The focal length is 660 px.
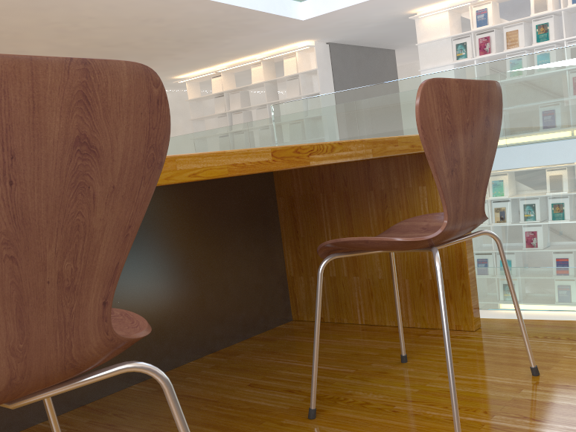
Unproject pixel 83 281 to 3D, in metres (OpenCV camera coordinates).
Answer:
(-0.21, 0.07, 0.68)

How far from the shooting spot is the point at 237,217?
2258 millimetres

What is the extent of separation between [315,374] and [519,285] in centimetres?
86

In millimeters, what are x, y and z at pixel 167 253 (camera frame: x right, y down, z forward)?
(-365, 114, 2023)

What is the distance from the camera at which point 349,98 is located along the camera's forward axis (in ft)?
7.43

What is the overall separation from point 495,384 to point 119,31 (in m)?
7.53

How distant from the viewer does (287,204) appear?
93.7 inches

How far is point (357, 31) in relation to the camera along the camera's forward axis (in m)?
9.27

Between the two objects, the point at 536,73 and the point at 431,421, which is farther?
the point at 536,73

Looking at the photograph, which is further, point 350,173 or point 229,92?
point 229,92

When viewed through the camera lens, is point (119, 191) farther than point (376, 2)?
No

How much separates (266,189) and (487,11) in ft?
21.3

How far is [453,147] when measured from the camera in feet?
4.22

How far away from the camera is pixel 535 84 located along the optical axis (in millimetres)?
1901

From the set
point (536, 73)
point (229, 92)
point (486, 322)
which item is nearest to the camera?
point (536, 73)

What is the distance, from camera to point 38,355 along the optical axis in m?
0.65

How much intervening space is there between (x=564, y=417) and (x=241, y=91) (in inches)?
389

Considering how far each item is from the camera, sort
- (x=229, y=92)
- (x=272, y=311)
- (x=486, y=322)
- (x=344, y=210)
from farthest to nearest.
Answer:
1. (x=229, y=92)
2. (x=272, y=311)
3. (x=344, y=210)
4. (x=486, y=322)

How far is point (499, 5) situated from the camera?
9.96m

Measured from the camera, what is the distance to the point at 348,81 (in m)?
10.2

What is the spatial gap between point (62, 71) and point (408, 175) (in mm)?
1523

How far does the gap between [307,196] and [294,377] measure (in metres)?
0.74

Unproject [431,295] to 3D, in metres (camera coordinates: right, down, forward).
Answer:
(0.45, 0.25, 2.05)
